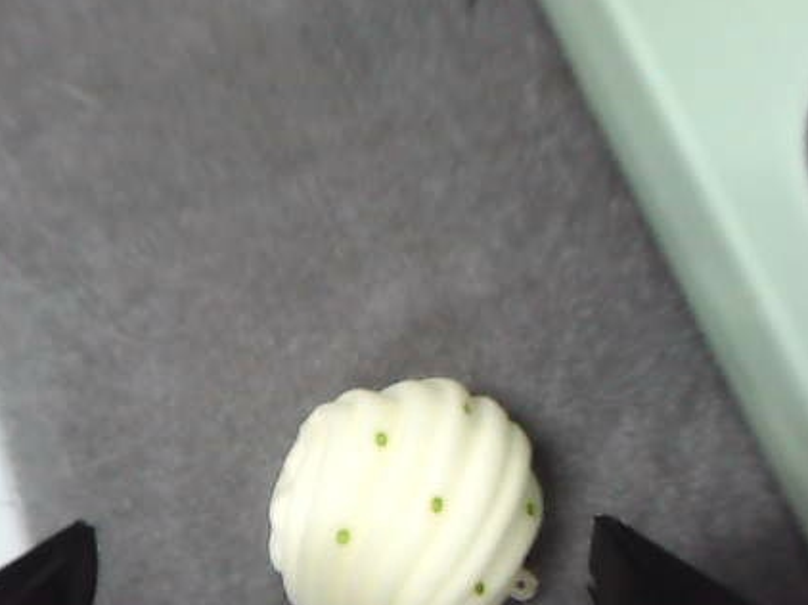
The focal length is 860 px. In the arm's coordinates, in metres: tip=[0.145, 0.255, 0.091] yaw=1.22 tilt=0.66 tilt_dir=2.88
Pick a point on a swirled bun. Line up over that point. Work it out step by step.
Swirled bun: pixel (408, 519)
Going straight down, the gripper lands at: (359, 558)
Gap right in the image ≈ 0.009 m
Gap up in the image ≈ 0.007 m
Image right, in the arm's axes = (cos(yaw), sin(yaw)) = (cos(1.22), sin(1.22)) = (0.344, 0.939)
Image up, in the arm's axes = (-sin(yaw), cos(yaw)) = (-0.939, 0.344)
Move = gap right · image right + gap up · image up = 0.009 · (0.344, 0.939) + 0.007 · (-0.939, 0.344) = (-0.003, 0.011) m
New position = tip + move = (0.145, 0.255) + (-0.003, 0.011) = (0.142, 0.266) m
Length of the move = √((-0.003)² + 0.011²) = 0.011 m
Already lined up (within 0.02 m)? 0.011 < 0.02, so yes
